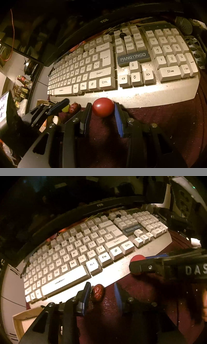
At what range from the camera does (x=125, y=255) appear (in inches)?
5.80

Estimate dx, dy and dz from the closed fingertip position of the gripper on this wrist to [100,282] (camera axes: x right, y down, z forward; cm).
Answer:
(-0.3, -0.3, 0.2)

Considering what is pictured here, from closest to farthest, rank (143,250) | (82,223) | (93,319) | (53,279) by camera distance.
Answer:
(93,319), (53,279), (143,250), (82,223)

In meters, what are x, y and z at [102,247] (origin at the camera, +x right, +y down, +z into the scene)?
(0.000, -0.028, 0.141)

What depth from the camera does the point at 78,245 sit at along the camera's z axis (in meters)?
0.148

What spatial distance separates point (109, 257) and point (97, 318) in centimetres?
10.2

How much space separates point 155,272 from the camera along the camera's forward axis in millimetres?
68

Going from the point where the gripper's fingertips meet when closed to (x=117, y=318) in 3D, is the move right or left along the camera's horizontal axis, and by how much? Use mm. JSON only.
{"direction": "right", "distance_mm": 22}

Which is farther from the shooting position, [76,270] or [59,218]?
[59,218]

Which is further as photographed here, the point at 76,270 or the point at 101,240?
the point at 101,240

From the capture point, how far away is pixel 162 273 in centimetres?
4.8

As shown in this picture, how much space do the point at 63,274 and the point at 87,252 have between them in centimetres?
5.8

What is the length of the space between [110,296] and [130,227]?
0.505 feet

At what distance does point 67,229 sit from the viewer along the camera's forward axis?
0.188m

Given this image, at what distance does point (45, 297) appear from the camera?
11.8 cm

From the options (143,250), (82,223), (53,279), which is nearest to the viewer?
(53,279)

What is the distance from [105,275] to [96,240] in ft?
0.226

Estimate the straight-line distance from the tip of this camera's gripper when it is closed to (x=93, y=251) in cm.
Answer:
5.9

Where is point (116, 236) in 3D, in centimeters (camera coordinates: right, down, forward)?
(2.7, -5.2, 15.1)

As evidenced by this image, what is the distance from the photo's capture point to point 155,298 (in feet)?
0.323

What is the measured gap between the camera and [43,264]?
0.140m

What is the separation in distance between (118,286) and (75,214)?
0.618 feet

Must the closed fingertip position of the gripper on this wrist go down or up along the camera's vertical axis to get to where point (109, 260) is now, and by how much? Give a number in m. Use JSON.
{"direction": "up", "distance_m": 0.040}

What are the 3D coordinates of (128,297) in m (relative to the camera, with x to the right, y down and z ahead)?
(0.028, 0.037, 0.078)

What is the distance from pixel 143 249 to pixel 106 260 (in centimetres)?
8.3

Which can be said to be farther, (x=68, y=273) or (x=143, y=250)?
(x=143, y=250)

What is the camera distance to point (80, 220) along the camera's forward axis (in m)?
0.186
